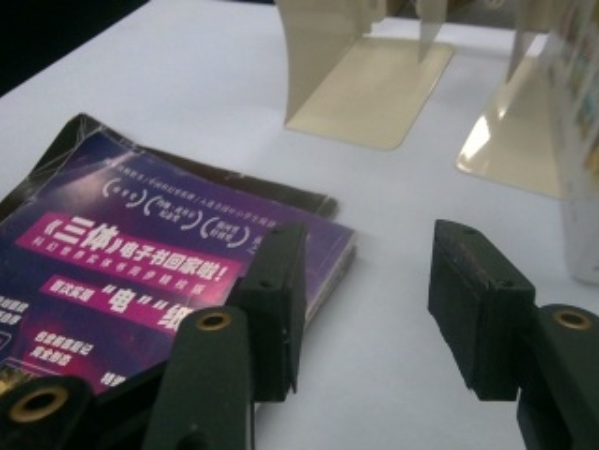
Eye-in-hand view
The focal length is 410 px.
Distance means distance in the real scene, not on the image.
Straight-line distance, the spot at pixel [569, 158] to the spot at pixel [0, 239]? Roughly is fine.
About 31 centimetres
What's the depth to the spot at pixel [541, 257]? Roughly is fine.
About 19 centimetres
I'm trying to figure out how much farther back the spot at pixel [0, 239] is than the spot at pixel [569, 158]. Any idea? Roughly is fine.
About 4 centimetres
